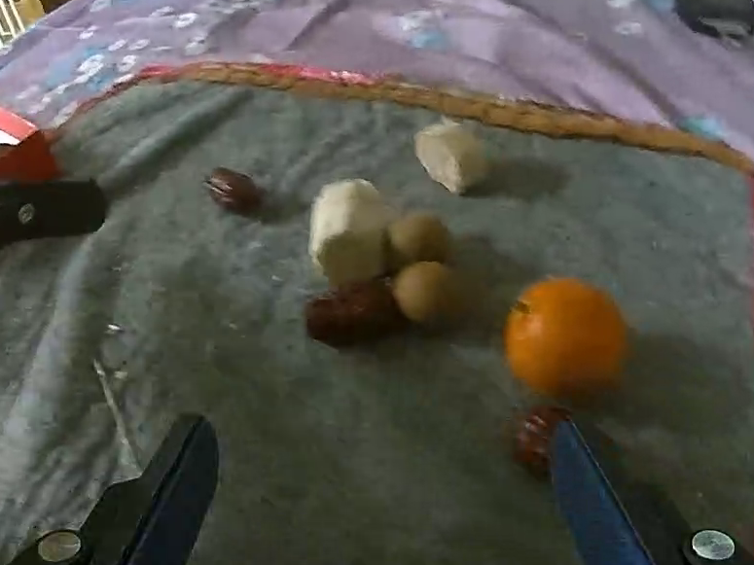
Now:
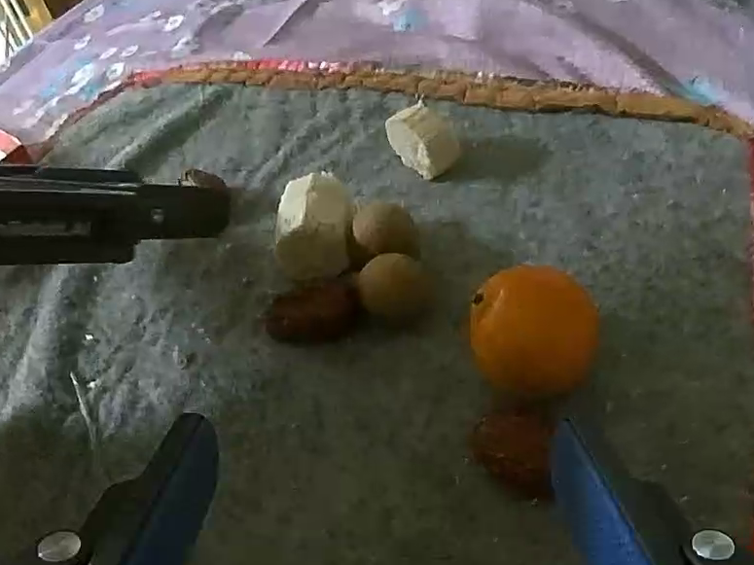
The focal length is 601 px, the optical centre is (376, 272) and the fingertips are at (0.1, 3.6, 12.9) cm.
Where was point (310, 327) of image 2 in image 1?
[345, 327]
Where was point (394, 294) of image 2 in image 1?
[430, 300]
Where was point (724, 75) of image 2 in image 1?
[729, 113]
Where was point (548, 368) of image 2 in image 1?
[582, 373]
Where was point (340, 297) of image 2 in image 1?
[376, 300]
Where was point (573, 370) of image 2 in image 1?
[604, 376]
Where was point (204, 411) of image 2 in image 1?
[224, 409]
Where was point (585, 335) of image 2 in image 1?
[614, 345]
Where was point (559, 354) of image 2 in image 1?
[593, 361]
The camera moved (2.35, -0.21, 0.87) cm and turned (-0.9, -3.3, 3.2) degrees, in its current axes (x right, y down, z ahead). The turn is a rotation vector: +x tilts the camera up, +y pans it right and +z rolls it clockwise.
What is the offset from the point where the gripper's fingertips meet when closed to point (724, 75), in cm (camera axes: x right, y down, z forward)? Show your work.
Match in image 1: (729, 113)
Lens distortion: significant, but it mostly cancels in the depth
With the camera's turn undone = (729, 113) rotated by (0.9, 3.3, -3.2) degrees = (769, 76)
Disparity in x = 769 - 724 = 45 px
Pixels from centre = 769 - 376 = 393 px
Depth = (focal length × move right - pixels from centre × move ahead) / disparity = (601 × 2.35 - 393 × 0.87) / 45 = (1412.35 - 341.91) / 45 = 1070.44 / 45 = 23.8 cm
Right of the camera ≈ 16.4 cm
Down from the camera ≈ -9.3 cm
Offset = (right, down, depth) - fingertips = (16.4, -9.3, 23.8) - (0.1, 3.6, 12.9) = (16.3, -12.9, 10.9) cm
Between the fingers? no
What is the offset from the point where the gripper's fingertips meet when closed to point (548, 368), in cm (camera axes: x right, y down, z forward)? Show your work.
Match in image 1: (582, 373)
Lens distortion: too large to triangulate
Estimated depth ≈ 13.7 cm
Right of the camera ≈ 4.1 cm
Down from the camera ≈ 2.3 cm
Offset = (right, down, depth) - fingertips = (4.1, 2.3, 13.7) - (0.1, 3.6, 12.9) = (4.0, -1.3, 0.8) cm
Between the fingers? maybe
